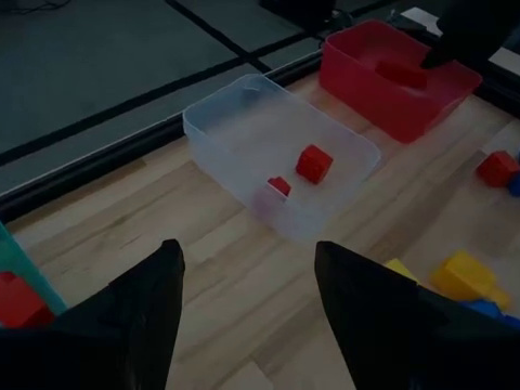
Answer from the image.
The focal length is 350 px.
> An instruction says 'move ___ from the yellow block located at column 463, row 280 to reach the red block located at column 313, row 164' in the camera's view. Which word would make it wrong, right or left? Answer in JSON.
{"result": "right"}
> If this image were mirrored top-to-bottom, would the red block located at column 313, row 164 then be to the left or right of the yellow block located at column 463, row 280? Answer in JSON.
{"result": "left"}
